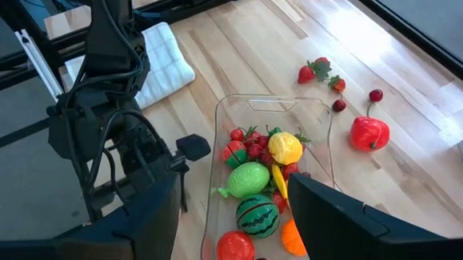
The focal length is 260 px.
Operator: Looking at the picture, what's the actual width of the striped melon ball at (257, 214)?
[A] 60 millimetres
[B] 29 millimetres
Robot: A
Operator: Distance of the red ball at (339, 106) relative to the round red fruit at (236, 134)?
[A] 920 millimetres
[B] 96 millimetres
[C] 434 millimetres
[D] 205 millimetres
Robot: D
